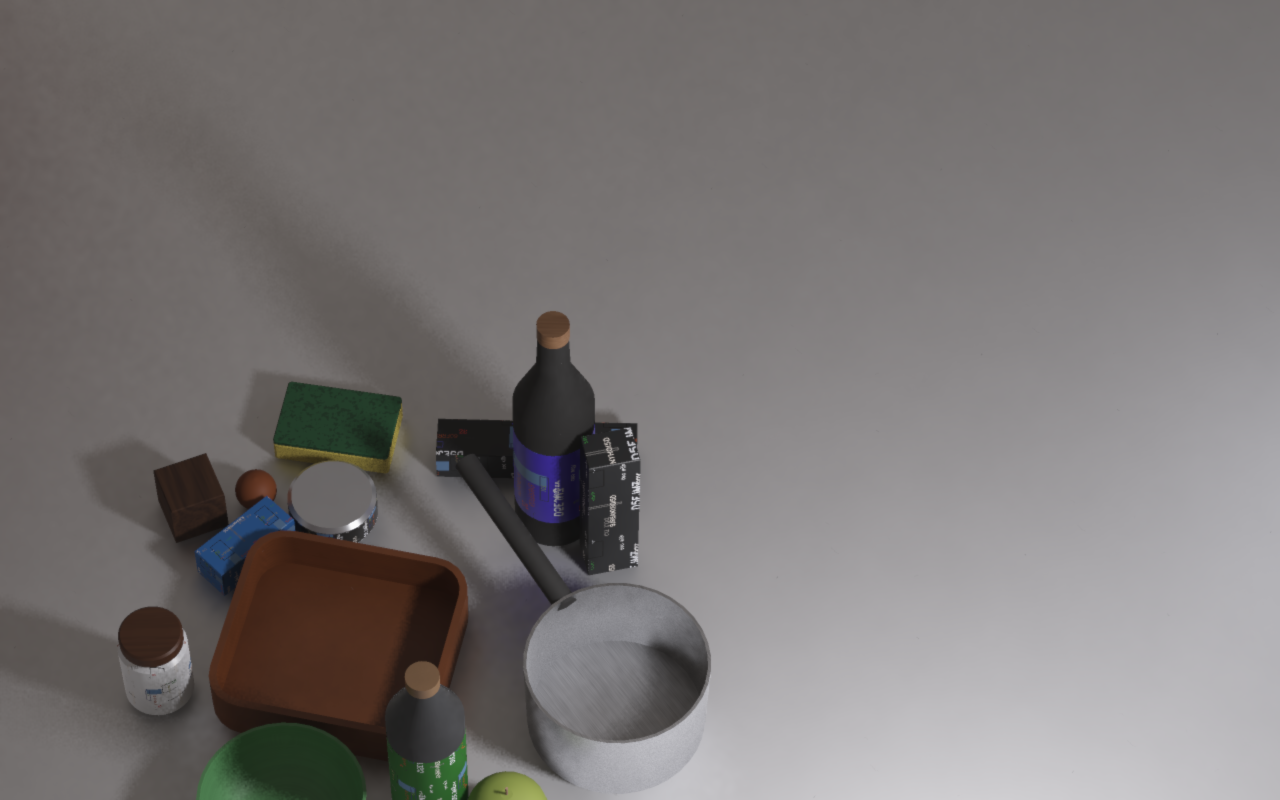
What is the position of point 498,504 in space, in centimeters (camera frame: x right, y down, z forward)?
(-13.1, 9.6, 325.5)

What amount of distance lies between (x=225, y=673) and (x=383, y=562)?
181mm

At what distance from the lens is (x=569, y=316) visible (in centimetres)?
352.9

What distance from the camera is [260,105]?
3685 mm

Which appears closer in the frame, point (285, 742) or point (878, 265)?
point (285, 742)

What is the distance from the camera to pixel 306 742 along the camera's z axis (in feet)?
10.485

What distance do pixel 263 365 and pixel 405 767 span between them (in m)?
0.559

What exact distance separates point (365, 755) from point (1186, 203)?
1.049 m

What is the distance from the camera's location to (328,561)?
333.1cm

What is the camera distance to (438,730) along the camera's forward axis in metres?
3.051

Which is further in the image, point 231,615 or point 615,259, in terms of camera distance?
point 615,259

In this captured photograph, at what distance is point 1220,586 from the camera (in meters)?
3.352

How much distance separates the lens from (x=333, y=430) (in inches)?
134.07

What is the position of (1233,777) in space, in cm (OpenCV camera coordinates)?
(54.4, 34.6, 323.0)

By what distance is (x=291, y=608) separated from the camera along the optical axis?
10.884 feet

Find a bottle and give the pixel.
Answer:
[551, 436]

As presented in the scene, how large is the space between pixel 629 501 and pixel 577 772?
25.7 cm

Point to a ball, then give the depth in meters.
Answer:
(255, 487), 3.356 meters

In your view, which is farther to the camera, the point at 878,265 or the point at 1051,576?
the point at 878,265
